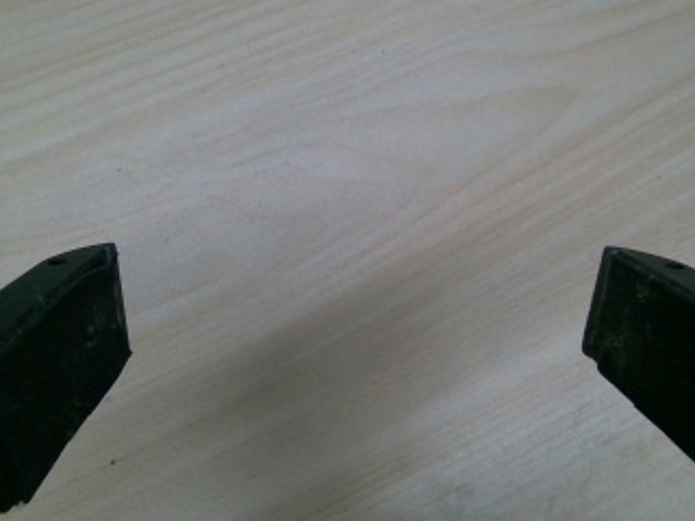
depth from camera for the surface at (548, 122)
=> It's about 159 millimetres away.
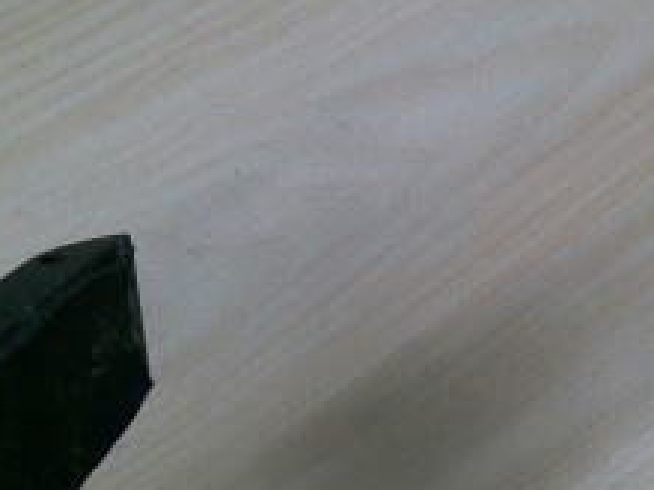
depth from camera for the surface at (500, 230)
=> It's about 146 millimetres away.
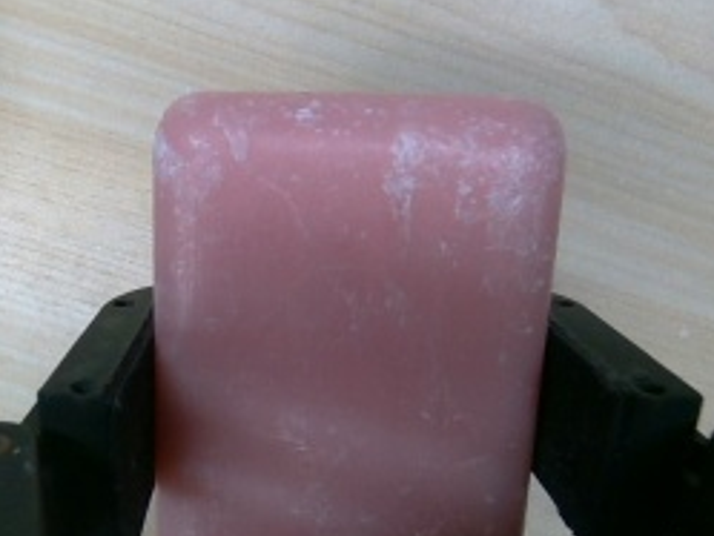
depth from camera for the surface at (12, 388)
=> It's about 161 millimetres away.
